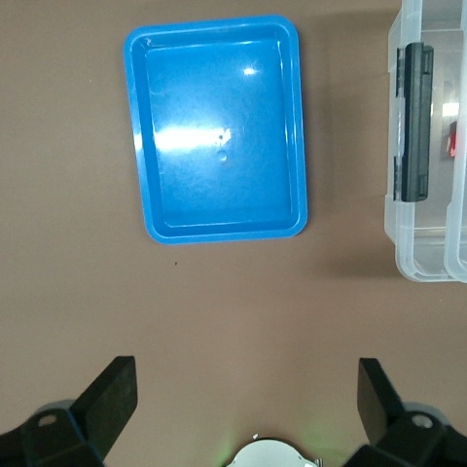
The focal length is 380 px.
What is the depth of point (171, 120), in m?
0.607
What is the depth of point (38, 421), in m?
0.104
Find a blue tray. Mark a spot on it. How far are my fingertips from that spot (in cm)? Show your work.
Where the fingertips would meet: pixel (246, 380), depth ≈ 16.4 cm
Blue tray: pixel (214, 85), depth ≈ 59.6 cm
Ahead = object depth − fingertip depth = 59.6 − 16.4 = 43.2 cm
Right of the fingertips ≈ -7.9 cm
Down from the fingertips ≈ -30.4 cm
Distance = √(ahead² + right² + down²) = √(43.2² + (-7.9)² + (-30.4)²) = 53.4 cm
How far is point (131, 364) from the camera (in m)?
0.147
